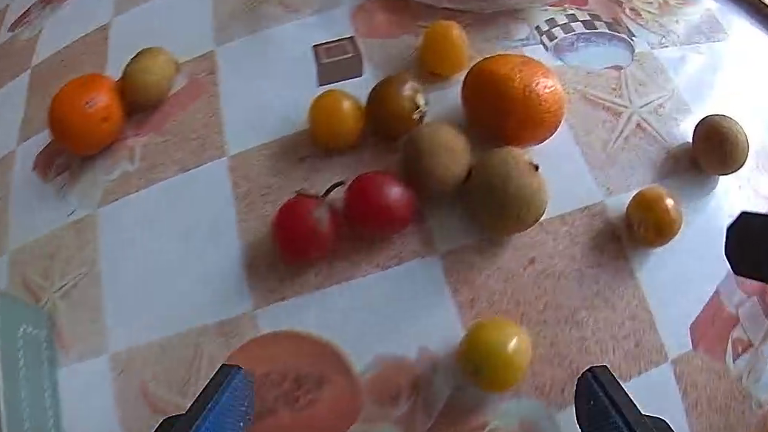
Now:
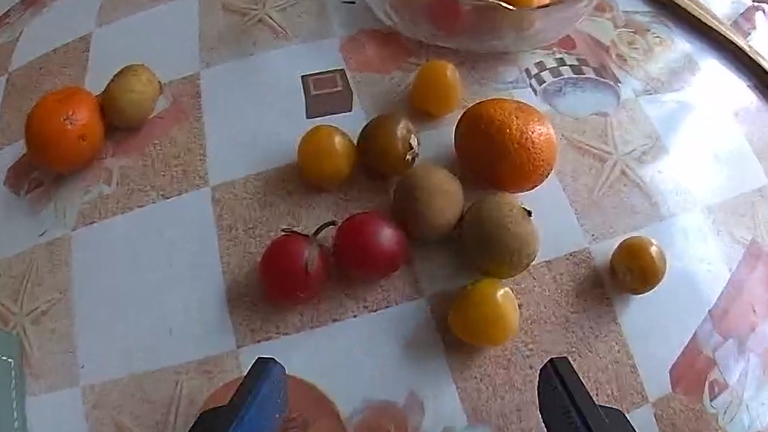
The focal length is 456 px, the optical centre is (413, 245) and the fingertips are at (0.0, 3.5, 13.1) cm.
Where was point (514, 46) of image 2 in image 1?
[522, 4]
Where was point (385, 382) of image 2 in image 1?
[396, 337]
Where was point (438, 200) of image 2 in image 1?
[445, 157]
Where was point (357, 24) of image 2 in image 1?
out of view
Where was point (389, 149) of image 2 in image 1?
[396, 109]
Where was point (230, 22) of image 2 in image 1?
[242, 0]
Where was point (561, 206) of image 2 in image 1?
[574, 160]
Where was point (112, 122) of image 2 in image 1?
[132, 103]
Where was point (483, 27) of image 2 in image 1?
out of view
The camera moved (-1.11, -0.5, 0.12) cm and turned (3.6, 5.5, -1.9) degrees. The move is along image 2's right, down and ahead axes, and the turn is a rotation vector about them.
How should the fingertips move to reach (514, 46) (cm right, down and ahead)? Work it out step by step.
Match in image 1: (522, 4)
Lens distortion: too large to triangulate
Depth by eye ≈ 17.7 cm
Right of the camera ≈ 4.3 cm
Down from the camera ≈ -8.4 cm
From the fingertips = (right, down, depth) − fingertips = (4.3, -8.4, 17.7) − (0.0, 3.5, 13.1) = (4.3, -11.9, 4.6) cm
Is that point where the fingertips would close? no
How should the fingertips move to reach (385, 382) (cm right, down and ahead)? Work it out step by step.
Match in image 1: (396, 337)
Lens distortion: small
With the camera's turn undone = (396, 337) rotated by (-3.6, -5.5, 1.9) degrees = (348, 367)
Disparity in x = 348 − 385 = -37 px
Pixels from centre = 348 − 413 = -65 px
Depth = (focal length × move right − pixels from centre × move ahead) ÷ disparity = (456 × (-1.11) − (-65) × 0.12) ÷ (-37) = (-506.16 − (-7.8)) ÷ (-37) = -498.36 ÷ (-37) = 13.5 cm
Right of the camera ≈ -0.9 cm
Down from the camera ≈ 4.2 cm
From the fingertips = (right, down, depth) − fingertips = (-0.9, 4.2, 13.5) − (0.0, 3.5, 13.1) = (-0.9, 0.7, 0.4) cm
Is that point where the fingertips would close? yes
